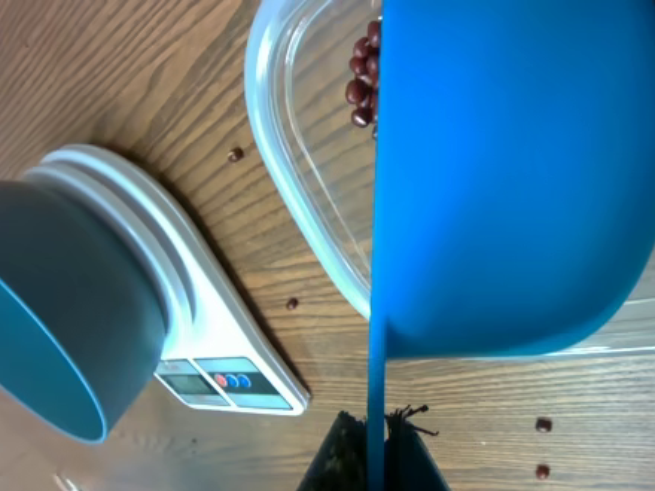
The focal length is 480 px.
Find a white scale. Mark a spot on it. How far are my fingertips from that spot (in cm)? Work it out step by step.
Where the fingertips would meet: at (385, 442), depth ≈ 9.5 cm
White scale: at (222, 371), depth ≈ 34.1 cm
Ahead = object depth - fingertip depth = 34.1 - 9.5 = 24.6 cm
Right of the fingertips ≈ -11.6 cm
Down from the fingertips ≈ 4.0 cm
Straight-line distance = √(ahead² + right² + down²) = √(24.6² + (-11.6)² + 4.0²) = 27.5 cm
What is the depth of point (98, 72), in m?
0.27
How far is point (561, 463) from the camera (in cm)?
25.9
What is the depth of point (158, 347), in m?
0.29
